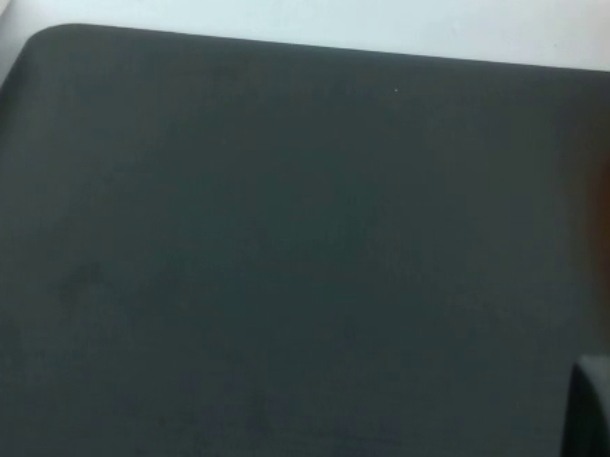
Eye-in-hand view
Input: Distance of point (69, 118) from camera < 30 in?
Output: yes
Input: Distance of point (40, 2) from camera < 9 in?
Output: no
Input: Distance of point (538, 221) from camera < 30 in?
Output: yes
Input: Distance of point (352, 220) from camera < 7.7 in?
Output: no
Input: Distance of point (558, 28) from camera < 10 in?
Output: no
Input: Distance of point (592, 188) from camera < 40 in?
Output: yes
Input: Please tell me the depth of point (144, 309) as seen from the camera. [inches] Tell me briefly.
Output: Maybe 14.6 in.
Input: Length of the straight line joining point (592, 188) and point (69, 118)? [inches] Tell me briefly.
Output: Roughly 11.6 in in a straight line.
